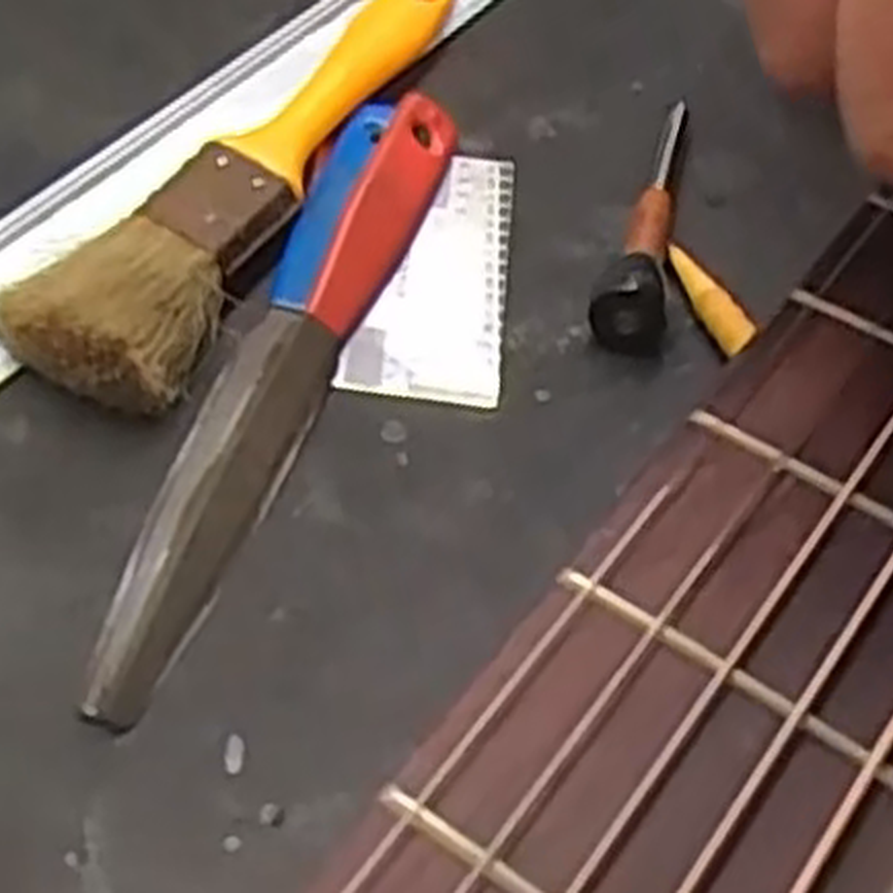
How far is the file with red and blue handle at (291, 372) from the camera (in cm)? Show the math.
Edge pixels: (420, 92), (104, 726)
Actual size across the line of sight ~ 15.4 cm
Apparent size = sqrt((420 - 104)**2 + (726 - 92)**2) = 708 px
Focal length ~ 1370 px
Depth = focal length * actual size / apparent size = 1370 * 15.4 / 708 = 29.8 cm
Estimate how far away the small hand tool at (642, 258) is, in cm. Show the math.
Edge pixels: (674, 102), (650, 354)
Actual size across the line of sight ~ 6.3 cm
Apparent size = sqrt((674 - 650)**2 + (354 - 102)**2) = 253 px
Depth = focal length * actual size / apparent size = 1370 * 6.3 / 253 = 34.1 cm
